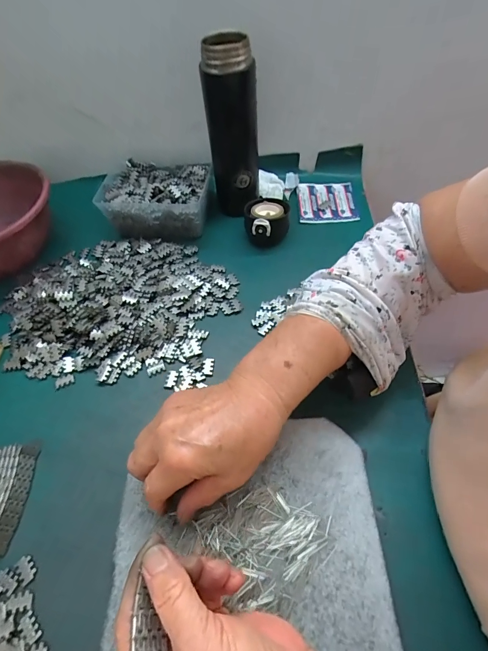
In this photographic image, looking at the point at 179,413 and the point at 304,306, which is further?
the point at 304,306

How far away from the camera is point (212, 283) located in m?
0.44

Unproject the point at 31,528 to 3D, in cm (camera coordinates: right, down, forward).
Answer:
(-18.5, 17.6, 29.8)

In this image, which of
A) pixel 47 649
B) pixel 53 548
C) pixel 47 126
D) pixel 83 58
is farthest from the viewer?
pixel 47 126

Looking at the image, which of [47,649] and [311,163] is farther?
[311,163]

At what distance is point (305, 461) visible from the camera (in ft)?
1.00

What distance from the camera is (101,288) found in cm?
43.5

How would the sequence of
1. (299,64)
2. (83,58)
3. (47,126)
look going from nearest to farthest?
(299,64)
(83,58)
(47,126)

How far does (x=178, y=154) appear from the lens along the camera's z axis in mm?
545

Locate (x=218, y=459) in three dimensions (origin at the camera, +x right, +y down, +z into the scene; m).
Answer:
(-0.018, 0.094, 0.240)

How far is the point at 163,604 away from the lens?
0.594 ft

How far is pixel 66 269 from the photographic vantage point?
460mm

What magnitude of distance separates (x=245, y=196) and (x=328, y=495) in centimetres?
39.2

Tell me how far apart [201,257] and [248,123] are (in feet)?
0.60

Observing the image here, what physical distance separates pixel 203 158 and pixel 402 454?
1.604ft

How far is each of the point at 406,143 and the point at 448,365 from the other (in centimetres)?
77.2

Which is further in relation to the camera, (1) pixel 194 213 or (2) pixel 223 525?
(1) pixel 194 213

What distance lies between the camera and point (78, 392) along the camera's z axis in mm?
370

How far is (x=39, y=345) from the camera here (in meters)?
0.40

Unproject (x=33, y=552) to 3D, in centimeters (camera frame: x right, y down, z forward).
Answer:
(-17.6, 19.0, 28.6)

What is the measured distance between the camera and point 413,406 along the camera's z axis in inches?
12.80

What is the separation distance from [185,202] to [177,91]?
0.445 feet

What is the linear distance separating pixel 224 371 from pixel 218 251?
7.51 inches
